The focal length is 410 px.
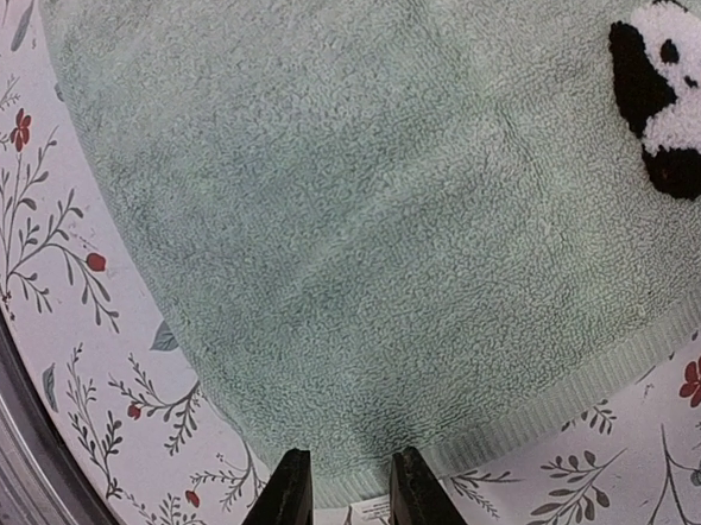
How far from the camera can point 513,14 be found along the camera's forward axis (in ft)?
0.316

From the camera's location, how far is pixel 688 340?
100mm

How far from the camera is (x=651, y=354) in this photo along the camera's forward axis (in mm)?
103

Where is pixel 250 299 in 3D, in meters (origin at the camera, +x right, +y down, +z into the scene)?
(-0.031, 0.012, 0.122)

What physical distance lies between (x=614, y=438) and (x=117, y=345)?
183 mm

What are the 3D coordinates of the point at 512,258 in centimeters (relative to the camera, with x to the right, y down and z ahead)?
(4.5, -0.1, 10.6)

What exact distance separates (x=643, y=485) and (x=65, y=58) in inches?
11.20

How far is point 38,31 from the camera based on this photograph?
0.127 m

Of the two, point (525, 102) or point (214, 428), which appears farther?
point (214, 428)

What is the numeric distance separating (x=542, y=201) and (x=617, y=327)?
0.046 meters

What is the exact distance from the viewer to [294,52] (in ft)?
0.359

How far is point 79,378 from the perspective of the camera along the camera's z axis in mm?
143

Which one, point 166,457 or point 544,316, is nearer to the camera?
point 544,316

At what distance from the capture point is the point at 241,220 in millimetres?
119

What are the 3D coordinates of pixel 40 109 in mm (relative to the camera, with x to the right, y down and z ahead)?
(-134, -66, 131)

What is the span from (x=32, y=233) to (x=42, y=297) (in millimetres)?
28

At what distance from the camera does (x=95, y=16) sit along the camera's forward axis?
0.395 ft

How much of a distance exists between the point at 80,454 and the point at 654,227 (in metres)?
0.251

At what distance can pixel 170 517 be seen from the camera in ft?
0.476

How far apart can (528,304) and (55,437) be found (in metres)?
0.234
